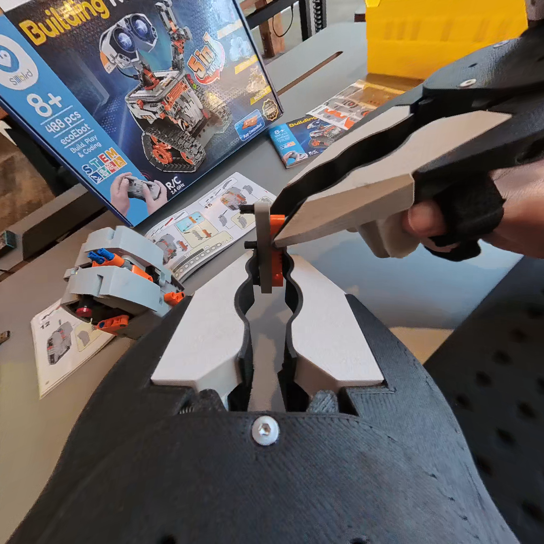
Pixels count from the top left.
Q1. Please estimate how far the spot at pixel (232,498) lies from the spot at pixel (58,113).
A. 5.3 in B. 3.1 in C. 15.7 in D. 9.1 in
A1. C. 15.7 in

Q2. What depth does the camera see the spot at pixel (58,113) at?
A. 6.4 in B. 10.4 in
A2. B. 10.4 in

Q3. What depth would a depth sensor at the camera report for the spot at pixel (232,498)?
A. 1.0 in B. 1.6 in
A3. B. 1.6 in

Q4. Let me know the depth of the spot at pixel (250,385).
A. 8.1 in B. 15.4 in
A4. A. 8.1 in

